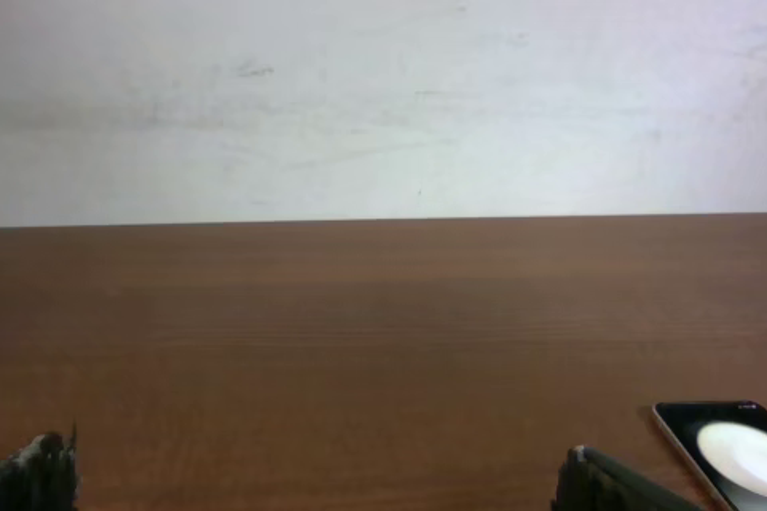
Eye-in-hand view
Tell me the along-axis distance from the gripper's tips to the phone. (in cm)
14.6 cm or so.
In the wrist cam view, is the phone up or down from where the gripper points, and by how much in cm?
15.4 cm down in the tool frame.
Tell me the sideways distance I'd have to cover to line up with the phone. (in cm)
Maybe 25.3 cm right.
